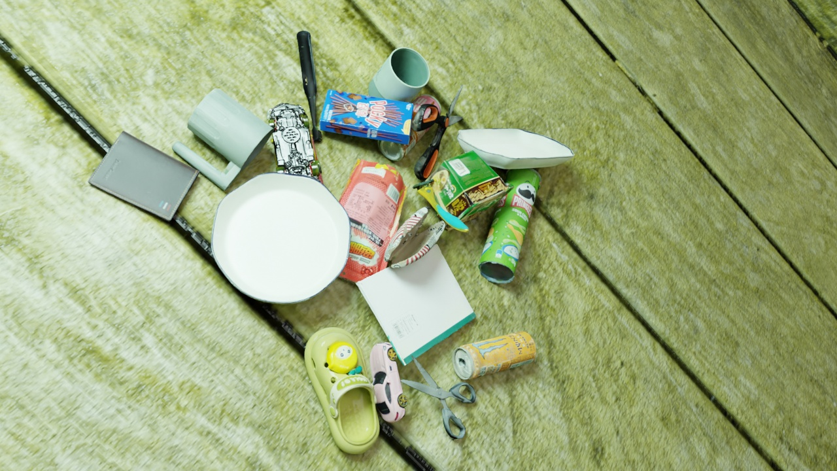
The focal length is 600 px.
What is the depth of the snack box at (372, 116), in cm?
105.6
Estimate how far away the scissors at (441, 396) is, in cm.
96.1
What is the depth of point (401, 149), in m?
1.09
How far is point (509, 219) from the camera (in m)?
1.11
